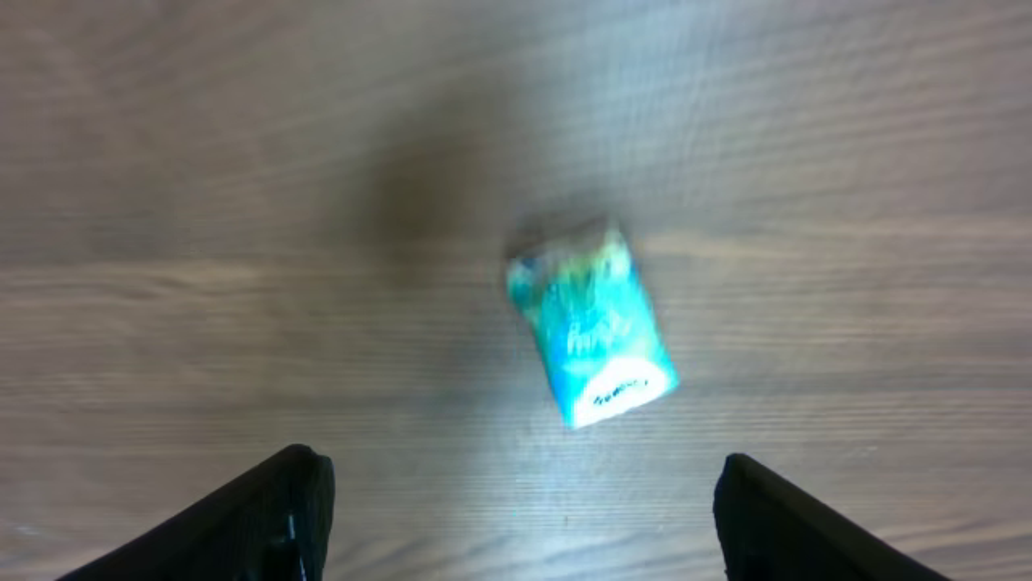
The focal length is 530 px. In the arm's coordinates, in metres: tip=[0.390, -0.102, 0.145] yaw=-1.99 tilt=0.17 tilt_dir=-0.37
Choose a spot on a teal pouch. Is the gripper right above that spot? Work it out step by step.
Teal pouch: pixel (578, 296)
Going straight down, the gripper lands at: (518, 283)
Error right in the image ≈ 0.024 m
Error up in the image ≈ 0.000 m
Image right, in the arm's axes = (cos(yaw), sin(yaw)) = (cos(-1.99), sin(-1.99)) = (-0.407, -0.913)
Image up, in the arm's axes = (-sin(yaw), cos(yaw)) = (0.913, -0.407)
Move = error right × image right + error up × image up = 0.024 × (-0.407, -0.913) + 0.000 × (0.913, -0.407) = (-0.010, -0.022) m
New position = tip + move = (0.390, -0.102) + (-0.010, -0.022) = (0.380, -0.124) m
Length of the move = √((-0.010)² + (-0.022)²) = 0.024 m
Lined up (within 0.02 m)? 0.024 ≥ 0.02, so no
